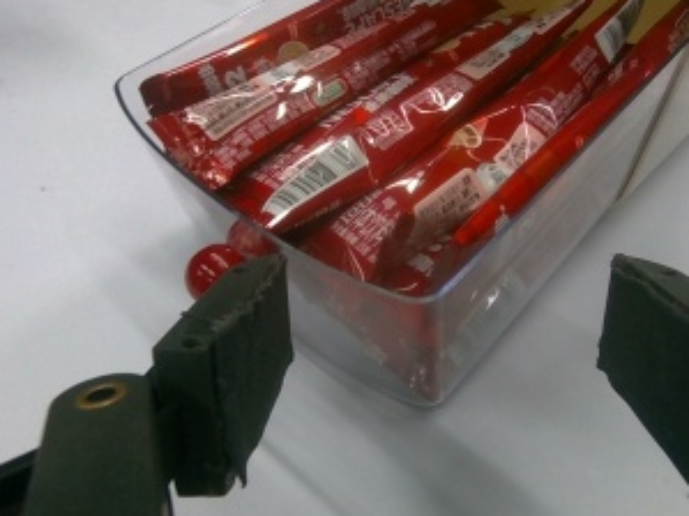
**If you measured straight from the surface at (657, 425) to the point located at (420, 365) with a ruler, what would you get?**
5.4 cm

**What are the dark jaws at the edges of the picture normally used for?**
Gripping and picking up objects

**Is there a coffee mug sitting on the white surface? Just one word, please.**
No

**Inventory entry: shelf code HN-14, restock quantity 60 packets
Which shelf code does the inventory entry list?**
The entry lists shelf code HN-14.

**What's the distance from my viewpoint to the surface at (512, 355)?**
15.4 cm

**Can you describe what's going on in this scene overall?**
A clear plastic container filled with long, shiny red packets sits on a white surface. A glossy red ball shape shows beside the container, and the dark jaws of a gripper frame the view from the left and right.

